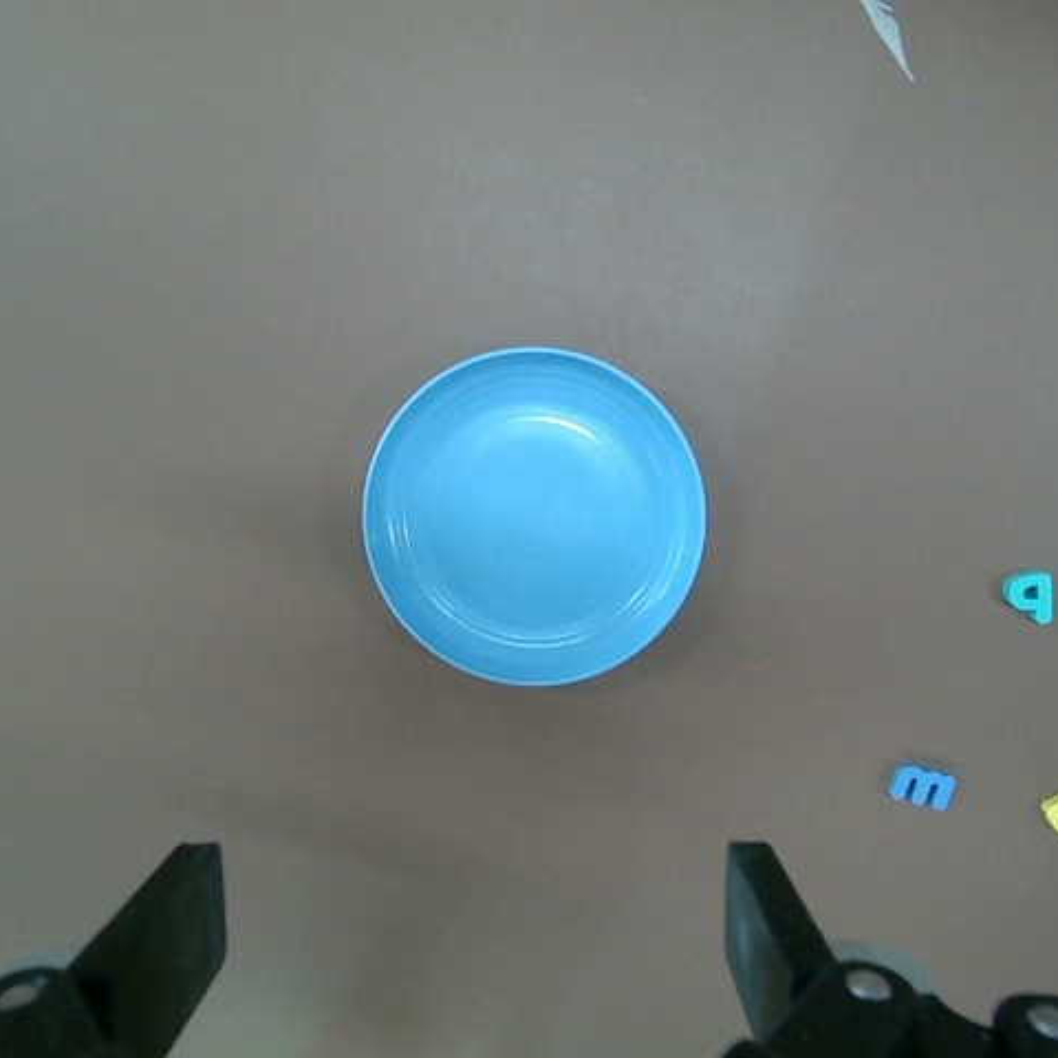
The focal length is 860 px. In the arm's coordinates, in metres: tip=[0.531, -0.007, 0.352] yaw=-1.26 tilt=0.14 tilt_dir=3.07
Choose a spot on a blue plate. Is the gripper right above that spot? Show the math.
Blue plate: pixel (536, 497)
Going straight down, the gripper lands at: (544, 514)
Gap right in the image: about -0.005 m
Gap up in the image: about 0.010 m
Image right, in the arm's axes = (cos(yaw), sin(yaw)) = (cos(-1.26), sin(-1.26)) = (0.306, -0.952)
Image up, in the arm's axes = (-sin(yaw), cos(yaw)) = (0.952, 0.306)
Move = gap right * image right + gap up * image up = -0.005 * (0.306, -0.952) + 0.010 * (0.952, 0.306) = (0.008, 0.008) m
New position = tip + move = (0.531, -0.007) + (0.008, 0.008) = (0.539, 0.001) m
Distance to move = sqrt(0.008^2 + 0.008^2) = 0.011 m
Lined up (within 0.02 m)? 0.011 < 0.02, so yes
